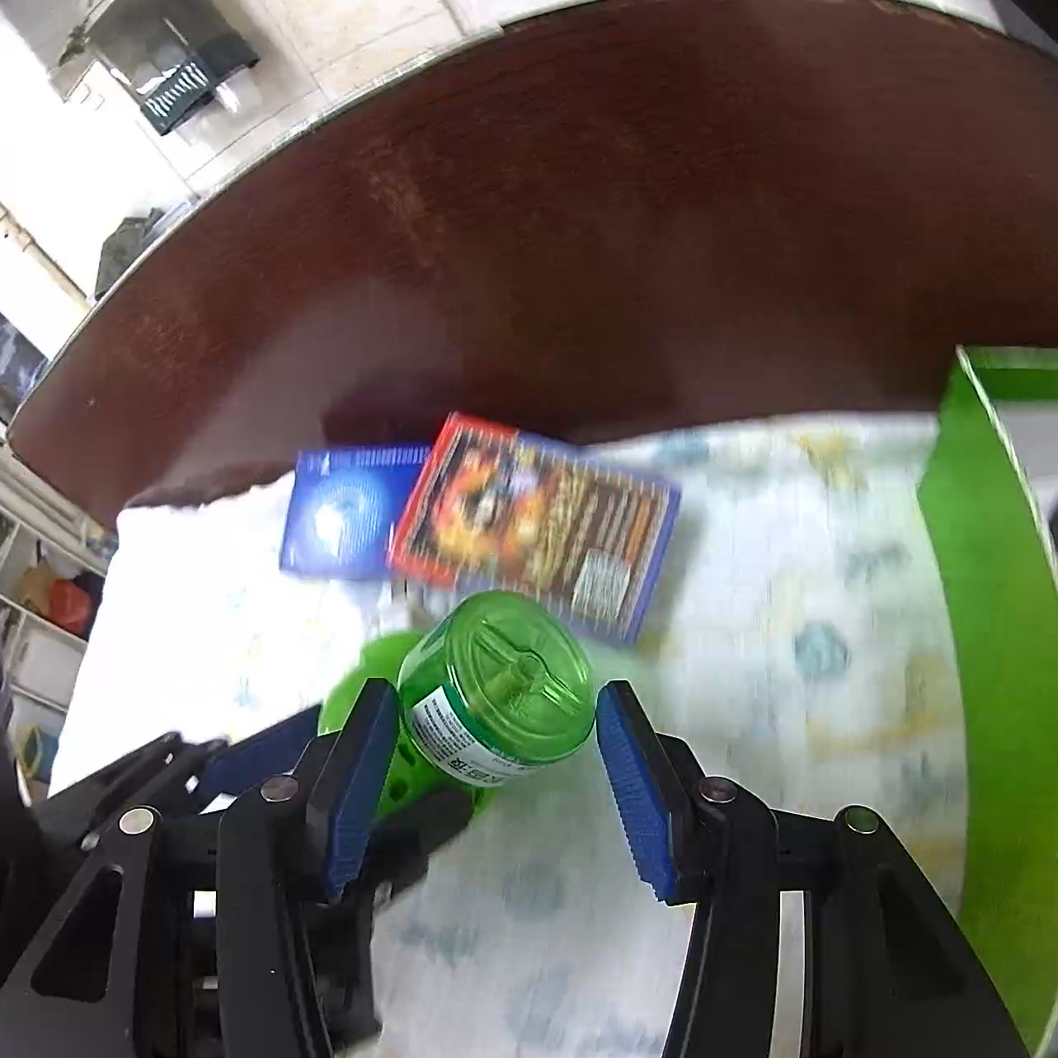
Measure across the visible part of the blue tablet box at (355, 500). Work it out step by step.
Real size ≈ 5.5 cm
Edges: (341, 578), (365, 446)
Apparent size = √((365 - 341)² + (578 - 446)²) = 134 px
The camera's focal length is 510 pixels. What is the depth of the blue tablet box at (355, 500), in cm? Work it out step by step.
Depth = focal length · real size / apparent size = 510 · 5.5 / 134 = 20.9 cm
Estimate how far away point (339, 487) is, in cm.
19.8
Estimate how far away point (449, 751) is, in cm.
11.1
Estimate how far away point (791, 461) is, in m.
0.175
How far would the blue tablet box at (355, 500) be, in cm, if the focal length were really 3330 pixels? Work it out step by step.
Depth = focal length · real size / apparent size = 3330 · 5.5 / 134 = 136.7 cm
